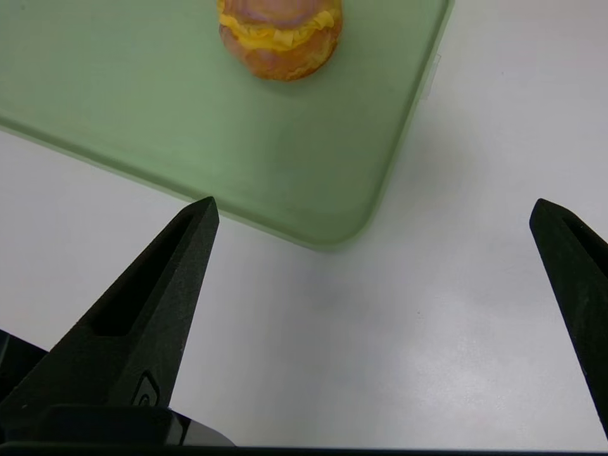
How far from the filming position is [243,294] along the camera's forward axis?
28.0 centimetres

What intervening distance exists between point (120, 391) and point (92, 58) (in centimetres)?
30.1

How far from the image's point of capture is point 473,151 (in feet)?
0.81

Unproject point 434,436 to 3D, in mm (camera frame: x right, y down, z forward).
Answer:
(83, 132, 253)

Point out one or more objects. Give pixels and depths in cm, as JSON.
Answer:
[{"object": "green tray", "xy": [118, 114], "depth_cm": 29.8}, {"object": "burger-like bun", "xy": [280, 35], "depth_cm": 22.7}]

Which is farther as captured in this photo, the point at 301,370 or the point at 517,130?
the point at 301,370

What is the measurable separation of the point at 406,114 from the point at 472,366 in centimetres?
16.3

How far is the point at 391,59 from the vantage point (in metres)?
0.26

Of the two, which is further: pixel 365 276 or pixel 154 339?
pixel 365 276

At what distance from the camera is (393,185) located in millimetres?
258

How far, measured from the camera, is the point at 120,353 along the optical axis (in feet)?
0.23

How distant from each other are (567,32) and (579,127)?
0.190 feet

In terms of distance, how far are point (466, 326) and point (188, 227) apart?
203 mm

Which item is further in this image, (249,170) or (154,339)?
(249,170)

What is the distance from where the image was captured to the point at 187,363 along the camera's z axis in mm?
290

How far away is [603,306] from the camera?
0.08 m

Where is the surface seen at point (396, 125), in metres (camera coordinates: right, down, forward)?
(0.059, -0.065, 0.256)

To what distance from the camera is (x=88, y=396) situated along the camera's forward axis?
64 mm
